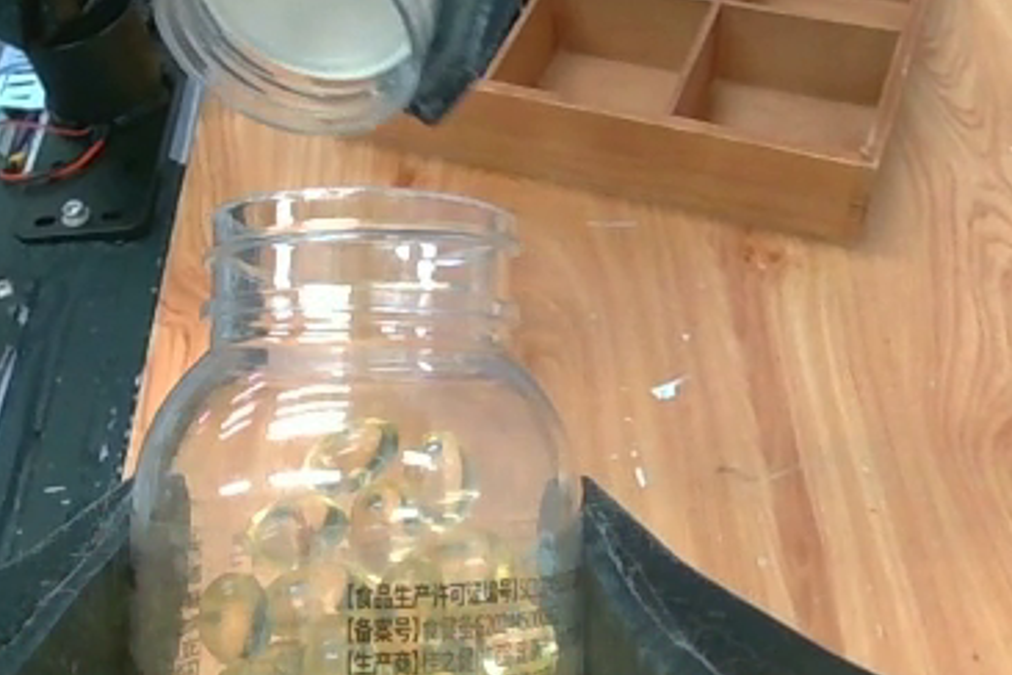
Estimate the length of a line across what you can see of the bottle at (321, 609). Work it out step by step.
Real span ≈ 4.6 cm
Edge pixels: (134, 609), (579, 609)
Apparent span = 579 - 134 = 445 px
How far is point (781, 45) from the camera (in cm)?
50.1
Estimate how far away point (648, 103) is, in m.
0.52
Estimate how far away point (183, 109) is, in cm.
57.9
